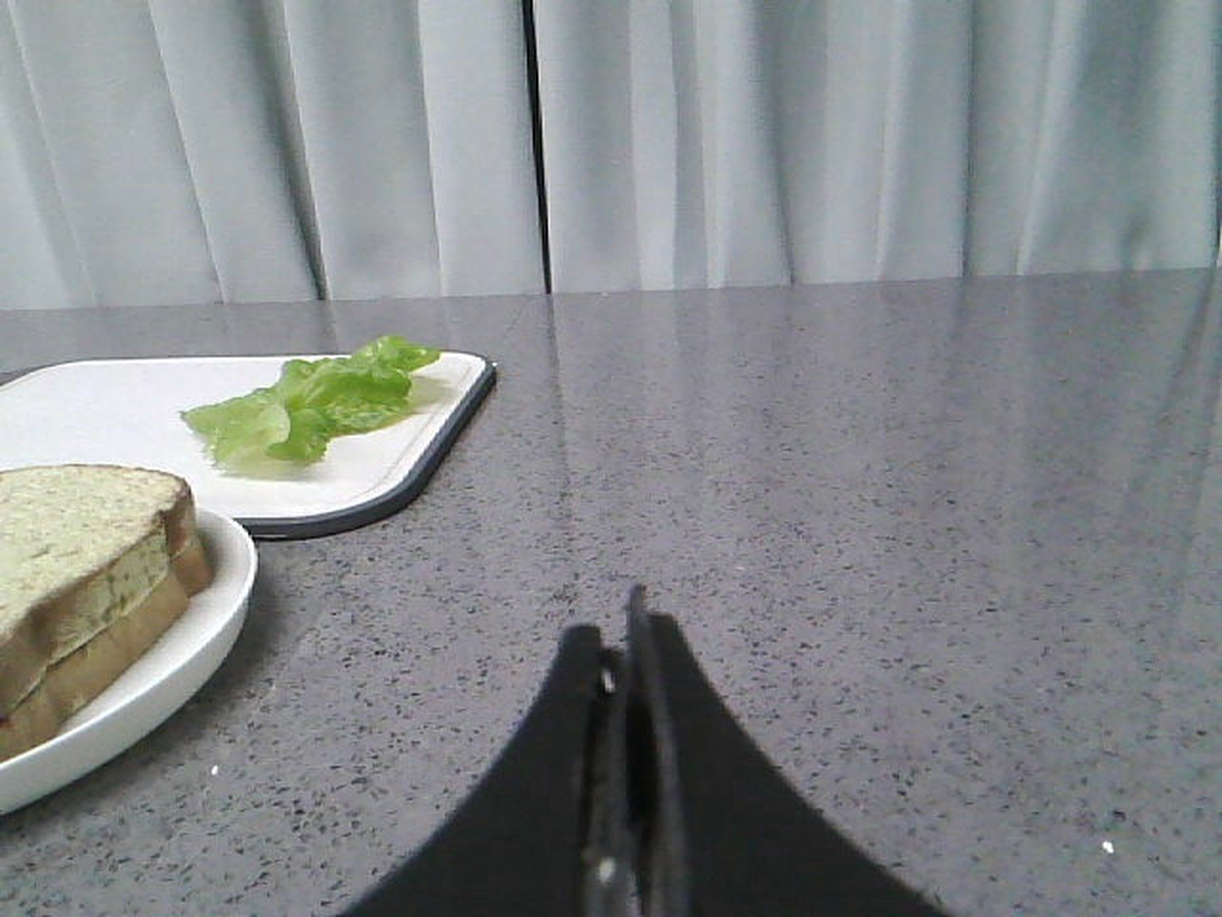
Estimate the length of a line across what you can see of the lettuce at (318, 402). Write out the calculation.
True span ~ 13.3 cm
Endpoints: (210, 455), (432, 348)
Apparent span = sqrt((432 - 210)**2 + (455 - 348)**2) = 246 px
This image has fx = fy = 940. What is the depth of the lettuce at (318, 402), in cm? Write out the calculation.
Depth = focal length * true span / apparent span = 940 * 13.3 / 246 = 50.8 cm
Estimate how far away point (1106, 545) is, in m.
0.348
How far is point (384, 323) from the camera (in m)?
0.713
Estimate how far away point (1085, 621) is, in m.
0.304
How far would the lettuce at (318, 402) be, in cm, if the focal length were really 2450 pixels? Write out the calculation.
Depth = focal length * true span / apparent span = 2450 * 13.3 / 246 = 132.5 cm
